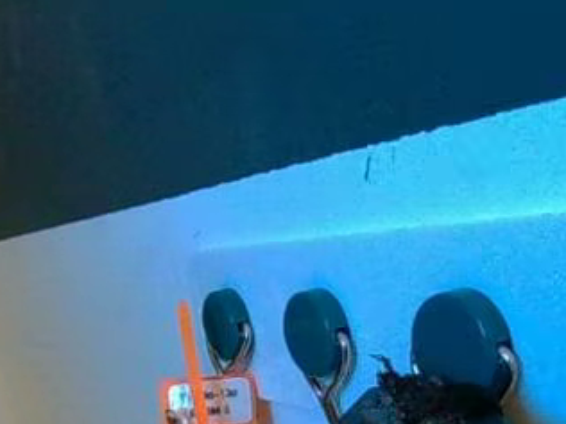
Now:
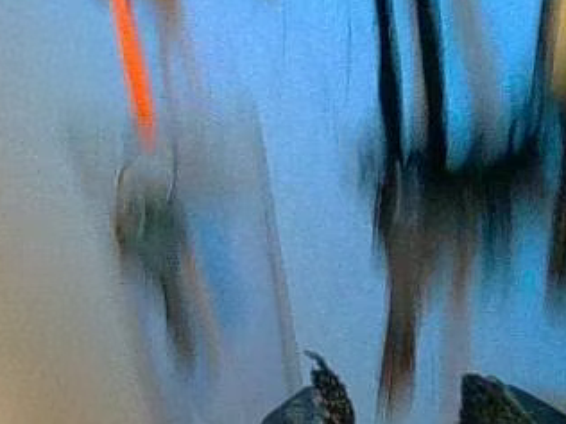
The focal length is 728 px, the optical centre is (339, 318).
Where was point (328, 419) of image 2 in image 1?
on the gripper
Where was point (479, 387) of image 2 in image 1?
on the gripper
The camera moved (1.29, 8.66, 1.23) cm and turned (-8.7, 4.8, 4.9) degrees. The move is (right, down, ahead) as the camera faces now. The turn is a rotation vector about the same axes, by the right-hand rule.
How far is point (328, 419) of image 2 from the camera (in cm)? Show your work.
Match in image 1: it moves with the camera, so can't triangulate
Depth: about 9.6 cm
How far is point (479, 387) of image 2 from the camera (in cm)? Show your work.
Match in image 1: it moves with the camera, so can't triangulate
Depth: about 10.4 cm
